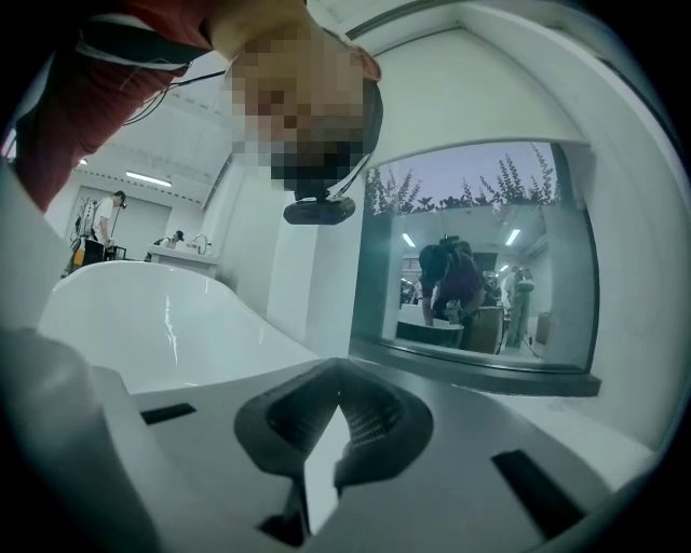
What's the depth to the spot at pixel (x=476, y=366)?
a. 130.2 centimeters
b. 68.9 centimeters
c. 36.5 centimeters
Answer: c.
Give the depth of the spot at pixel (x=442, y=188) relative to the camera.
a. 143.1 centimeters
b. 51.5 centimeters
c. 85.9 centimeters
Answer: b.
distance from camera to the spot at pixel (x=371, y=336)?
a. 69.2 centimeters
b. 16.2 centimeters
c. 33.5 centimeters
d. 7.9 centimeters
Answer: a.
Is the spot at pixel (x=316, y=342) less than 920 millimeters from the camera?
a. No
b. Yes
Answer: b.
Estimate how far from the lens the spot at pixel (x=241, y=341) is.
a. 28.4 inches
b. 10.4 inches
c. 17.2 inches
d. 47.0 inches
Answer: c.
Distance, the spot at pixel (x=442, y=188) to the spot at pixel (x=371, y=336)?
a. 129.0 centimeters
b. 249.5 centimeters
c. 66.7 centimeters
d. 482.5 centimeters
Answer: c.
